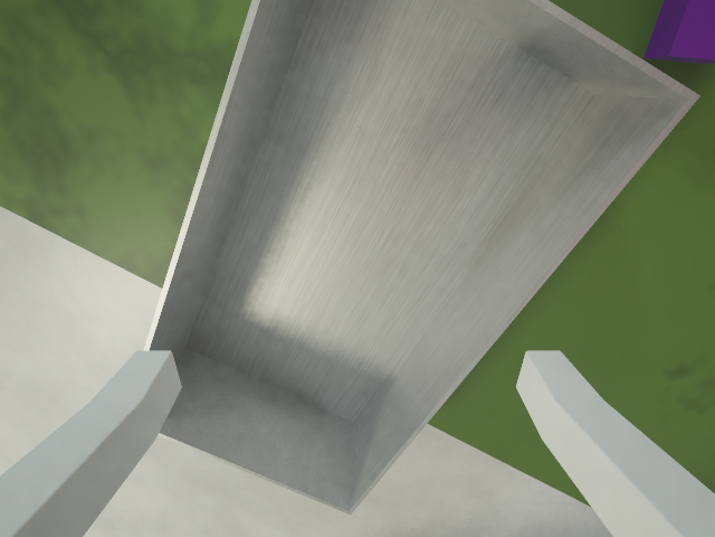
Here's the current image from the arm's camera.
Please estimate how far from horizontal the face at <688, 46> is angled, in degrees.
0 deg

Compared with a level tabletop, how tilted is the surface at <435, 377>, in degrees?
90 deg

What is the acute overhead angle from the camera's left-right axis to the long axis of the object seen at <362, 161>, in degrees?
63 deg

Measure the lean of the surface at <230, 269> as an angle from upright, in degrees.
90 deg

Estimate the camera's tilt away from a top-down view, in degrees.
26 deg

